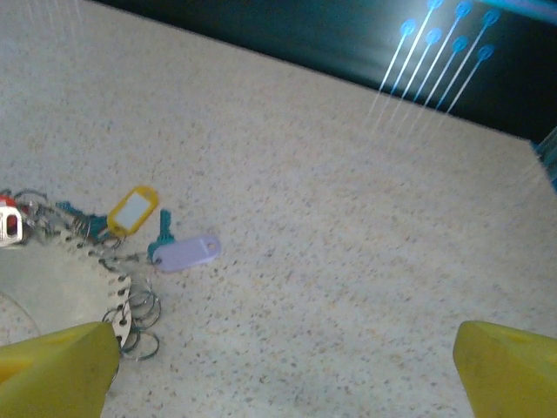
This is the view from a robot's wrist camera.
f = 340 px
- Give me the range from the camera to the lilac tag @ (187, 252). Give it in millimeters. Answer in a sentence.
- In this image, the depth of the lilac tag @ (187, 252) is roughly 246 millimeters.
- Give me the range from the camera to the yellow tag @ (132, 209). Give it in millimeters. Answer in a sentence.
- In this image, the depth of the yellow tag @ (132, 209) is roughly 258 millimeters.
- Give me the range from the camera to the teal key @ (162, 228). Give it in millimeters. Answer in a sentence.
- In this image, the depth of the teal key @ (162, 228) is roughly 258 millimeters.
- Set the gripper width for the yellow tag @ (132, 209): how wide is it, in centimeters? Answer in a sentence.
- Side to side, the width of the yellow tag @ (132, 209) is about 2.4 centimeters.
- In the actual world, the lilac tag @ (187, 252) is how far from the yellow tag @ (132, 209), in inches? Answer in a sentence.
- The 3D distance between the lilac tag @ (187, 252) and the yellow tag @ (132, 209) comes to 2.2 inches.
